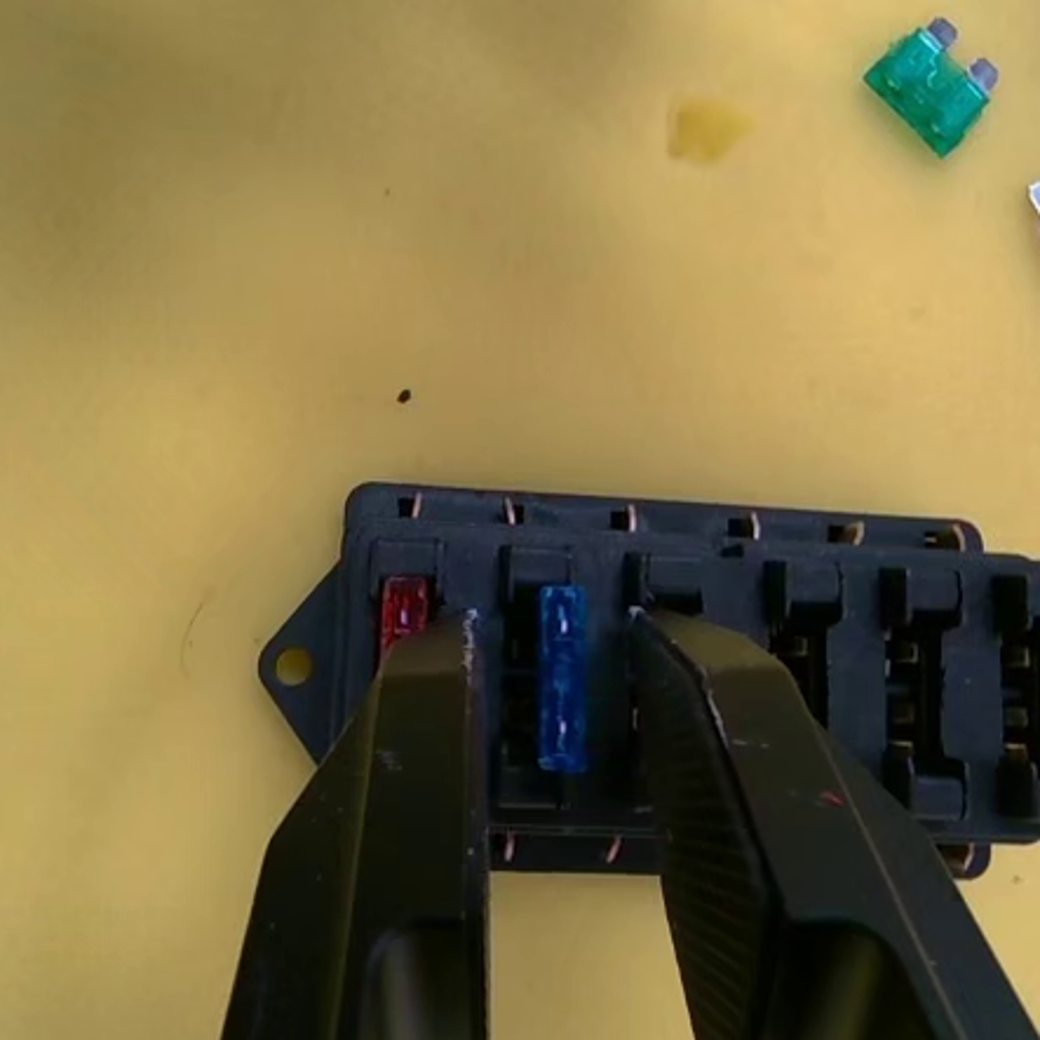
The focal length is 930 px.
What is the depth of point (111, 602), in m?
0.12
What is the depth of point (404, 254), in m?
0.13
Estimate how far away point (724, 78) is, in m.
0.14
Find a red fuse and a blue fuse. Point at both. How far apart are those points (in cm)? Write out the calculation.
Red fuse: pixel (402, 611), depth ≈ 10.7 cm
Blue fuse: pixel (559, 677), depth ≈ 10.4 cm
Offset in the image plane ≈ 1.9 cm
Depth offset = 10.7 − 10.4 = 0.3 cm
Total distance = √(offset in the image plane² + depth offset²) = √(1.9² + 0.3²) = 1.9 cm
